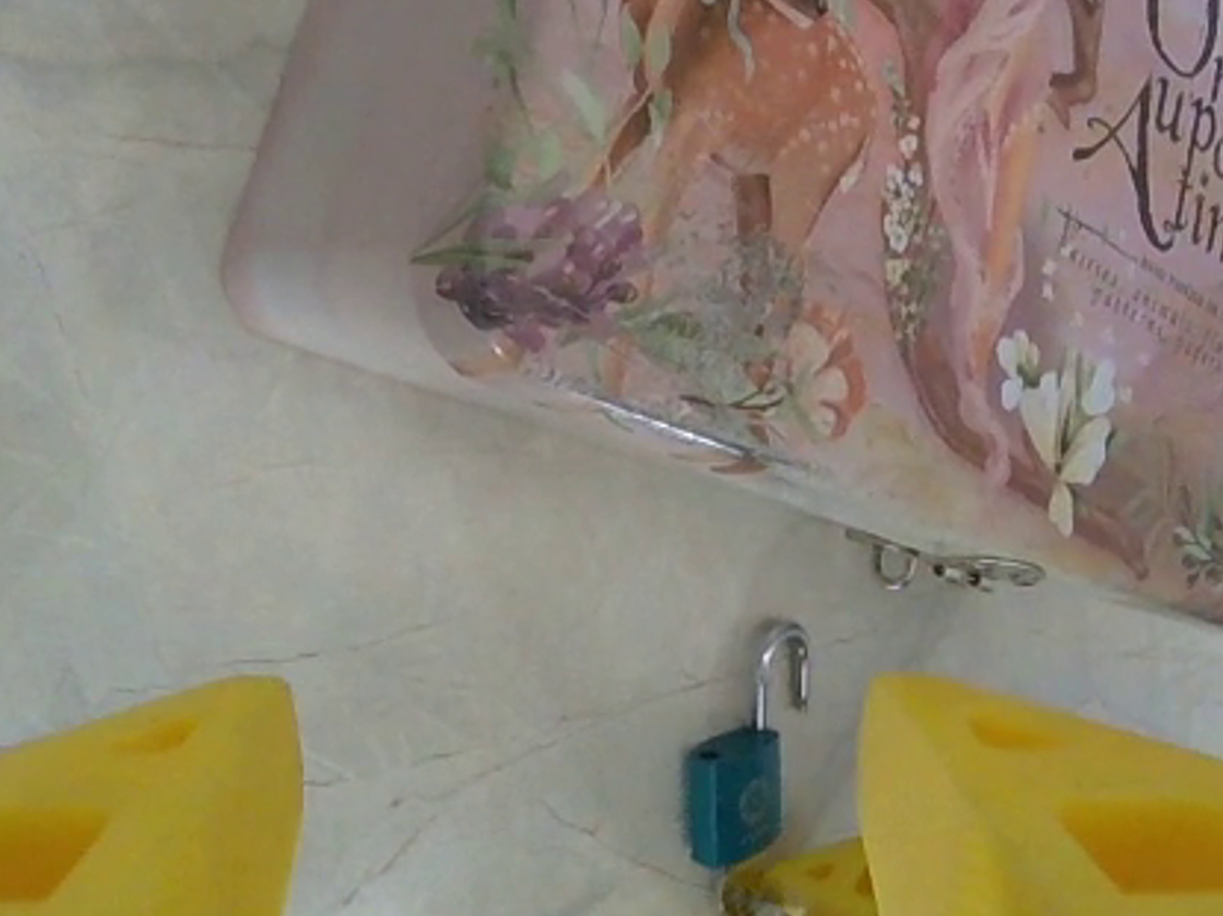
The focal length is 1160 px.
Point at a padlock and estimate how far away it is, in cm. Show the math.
Position in the image: (732, 787)
Opposite edges: (718, 869), (766, 624)
Apparent span = √((766 − 718)² + (869 − 624)²) = 250 px
Actual span ≈ 5.4 cm
Distance from the camera = focal length × actual span ÷ apparent span = 1160 × 5.4 ÷ 250 = 25.1 cm
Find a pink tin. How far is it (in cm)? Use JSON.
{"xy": [912, 92], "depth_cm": 16.7}
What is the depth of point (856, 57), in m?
0.159
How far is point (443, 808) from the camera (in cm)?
22.1
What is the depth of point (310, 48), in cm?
19.2
